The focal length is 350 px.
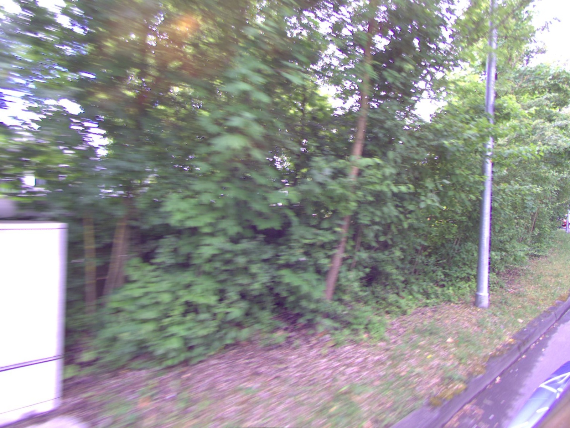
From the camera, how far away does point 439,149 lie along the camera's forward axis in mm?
4475

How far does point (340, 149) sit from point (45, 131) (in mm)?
2694

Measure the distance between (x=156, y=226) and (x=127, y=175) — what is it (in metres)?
0.53

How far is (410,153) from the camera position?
400cm

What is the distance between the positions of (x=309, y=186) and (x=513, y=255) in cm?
745

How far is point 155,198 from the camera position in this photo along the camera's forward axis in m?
3.04

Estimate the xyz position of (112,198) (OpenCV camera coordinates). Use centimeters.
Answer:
(-162, -14, 322)

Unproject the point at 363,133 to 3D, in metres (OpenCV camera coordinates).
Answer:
(0.82, -0.82, 3.77)

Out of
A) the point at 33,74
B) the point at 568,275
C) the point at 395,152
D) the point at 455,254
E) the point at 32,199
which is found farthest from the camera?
the point at 568,275

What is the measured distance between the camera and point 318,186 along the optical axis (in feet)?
9.99

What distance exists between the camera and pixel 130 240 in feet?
11.4

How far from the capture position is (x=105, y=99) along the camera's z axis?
122 inches

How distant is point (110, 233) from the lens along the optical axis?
10.2 feet

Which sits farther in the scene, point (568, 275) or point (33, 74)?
point (568, 275)

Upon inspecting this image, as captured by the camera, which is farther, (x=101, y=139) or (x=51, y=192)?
(x=101, y=139)

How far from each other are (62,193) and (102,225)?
0.45 m

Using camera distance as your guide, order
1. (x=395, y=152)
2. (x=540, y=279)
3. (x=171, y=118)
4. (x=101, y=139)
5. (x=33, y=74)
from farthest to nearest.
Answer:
(x=540, y=279)
(x=395, y=152)
(x=171, y=118)
(x=101, y=139)
(x=33, y=74)

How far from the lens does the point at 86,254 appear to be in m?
3.06

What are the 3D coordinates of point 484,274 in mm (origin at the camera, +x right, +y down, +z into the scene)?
(3743, 1095, 6866)

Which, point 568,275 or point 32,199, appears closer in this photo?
point 32,199

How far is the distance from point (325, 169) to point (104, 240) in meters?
2.05

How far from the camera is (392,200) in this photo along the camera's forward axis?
186 inches

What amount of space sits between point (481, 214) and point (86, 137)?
19.1ft
